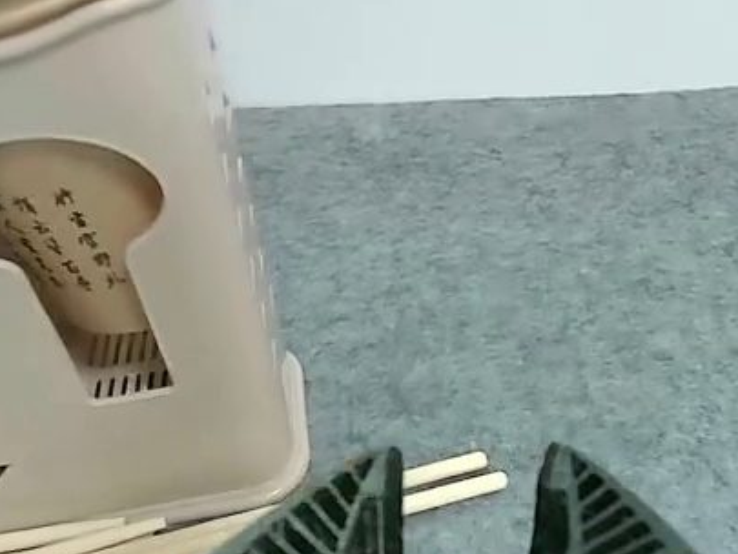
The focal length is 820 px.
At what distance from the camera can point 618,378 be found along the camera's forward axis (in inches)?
11.16

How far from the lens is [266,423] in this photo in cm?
24.9

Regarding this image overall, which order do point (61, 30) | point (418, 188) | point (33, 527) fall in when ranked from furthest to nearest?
point (418, 188) > point (33, 527) > point (61, 30)

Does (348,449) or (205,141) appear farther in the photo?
(348,449)

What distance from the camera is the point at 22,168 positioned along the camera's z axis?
0.604 ft

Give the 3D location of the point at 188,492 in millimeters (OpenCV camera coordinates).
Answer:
(-55, 66, 255)

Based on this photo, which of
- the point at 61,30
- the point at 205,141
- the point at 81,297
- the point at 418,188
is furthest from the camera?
the point at 418,188

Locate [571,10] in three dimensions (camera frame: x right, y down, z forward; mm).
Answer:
(106, -139, 428)

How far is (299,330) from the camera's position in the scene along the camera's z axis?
324 millimetres

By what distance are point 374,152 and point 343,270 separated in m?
0.098

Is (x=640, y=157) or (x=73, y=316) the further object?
(x=640, y=157)

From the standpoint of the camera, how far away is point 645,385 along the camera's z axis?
0.279 meters

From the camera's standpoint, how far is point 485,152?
0.415 m

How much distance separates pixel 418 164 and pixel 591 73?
11.7cm

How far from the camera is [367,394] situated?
29.2cm

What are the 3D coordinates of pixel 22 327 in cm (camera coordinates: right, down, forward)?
(-8.3, 1.2, 20.8)

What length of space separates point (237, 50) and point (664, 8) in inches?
8.98

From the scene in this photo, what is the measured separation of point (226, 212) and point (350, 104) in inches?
10.83

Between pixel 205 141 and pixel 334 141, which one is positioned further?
pixel 334 141

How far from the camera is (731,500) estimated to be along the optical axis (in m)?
0.238

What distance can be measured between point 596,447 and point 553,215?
0.134 meters

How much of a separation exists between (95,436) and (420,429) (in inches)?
4.00

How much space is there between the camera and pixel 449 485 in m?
0.254
